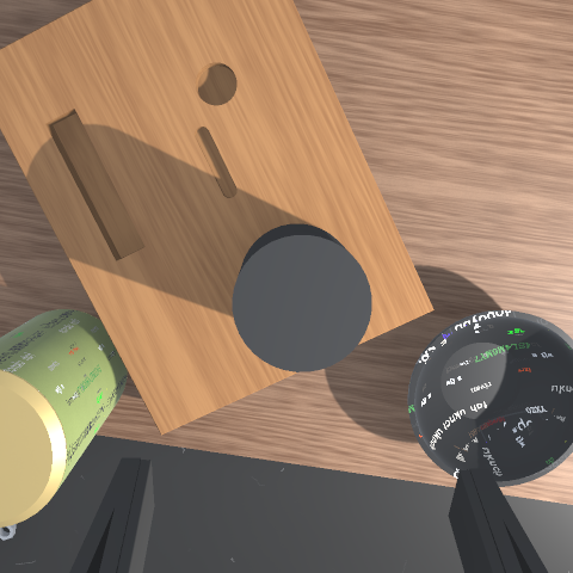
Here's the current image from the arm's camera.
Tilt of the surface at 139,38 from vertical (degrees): 90°
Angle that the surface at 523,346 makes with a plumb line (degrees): 44°
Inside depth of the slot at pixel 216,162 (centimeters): 0.6 cm
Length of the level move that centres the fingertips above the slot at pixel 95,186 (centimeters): 10.2 cm
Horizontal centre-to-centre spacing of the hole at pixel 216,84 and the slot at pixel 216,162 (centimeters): 3.5 cm
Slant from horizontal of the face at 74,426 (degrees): 90°
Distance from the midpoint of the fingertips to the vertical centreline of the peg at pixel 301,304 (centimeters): 0.8 cm
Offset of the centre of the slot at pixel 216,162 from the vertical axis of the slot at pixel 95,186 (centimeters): 5.7 cm
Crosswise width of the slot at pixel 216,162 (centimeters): 0.7 cm
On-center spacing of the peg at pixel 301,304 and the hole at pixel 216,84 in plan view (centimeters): 9.8 cm
